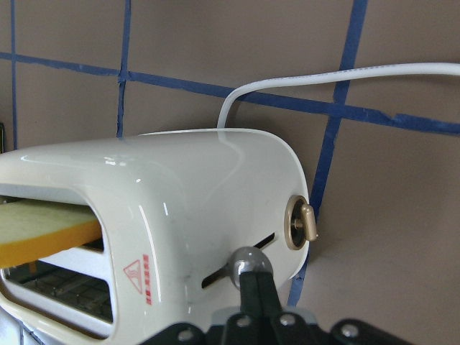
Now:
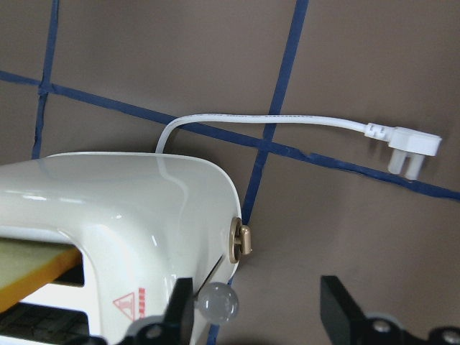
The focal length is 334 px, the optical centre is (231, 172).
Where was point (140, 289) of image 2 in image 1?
[144, 256]
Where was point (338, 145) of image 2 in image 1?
[436, 100]
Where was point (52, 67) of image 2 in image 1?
[128, 55]
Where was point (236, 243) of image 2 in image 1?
[296, 225]
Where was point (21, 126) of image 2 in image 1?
[108, 114]
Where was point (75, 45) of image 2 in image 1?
[145, 30]
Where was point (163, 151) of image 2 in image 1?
[225, 125]
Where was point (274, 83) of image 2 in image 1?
[344, 31]
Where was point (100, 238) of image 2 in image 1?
[108, 198]
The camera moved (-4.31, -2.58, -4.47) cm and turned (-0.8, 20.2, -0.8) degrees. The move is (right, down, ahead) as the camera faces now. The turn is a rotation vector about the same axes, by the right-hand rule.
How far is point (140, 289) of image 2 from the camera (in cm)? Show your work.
Same point in image 1: (144, 256)
Lens distortion: small
Corrected for the turn = (144, 256) rotated by (0.8, -20.2, 0.8) degrees = (-2, 263)
Parallax in x = -2 - 140 = -142 px
Pixels from centre = -2 - 231 = -233 px
Depth = (focal length * move right - pixels from centre * move ahead) / parallax = (334 * (-4.31) - (-233) * (-4.47)) / (-142) = (-1439.54 - 1041.51) / (-142) = -2481.05 / (-142) = 17.5 cm
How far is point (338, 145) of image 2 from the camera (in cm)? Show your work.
Same point in image 1: (436, 100)
Lens distortion: small
Corrected for the turn = (436, 100) rotated by (0.8, -20.2, 0.8) degrees = (299, 107)
Parallax in x = 299 - 338 = -39 px
Pixels from centre = 299 - 231 = 68 px
Depth = (focal length * move right - pixels from centre * move ahead) / parallax = (334 * (-4.31) - 68 * (-4.47)) / (-39) = (-1439.54 - (-303.96)) / (-39) = -1135.58 / (-39) = 29.1 cm
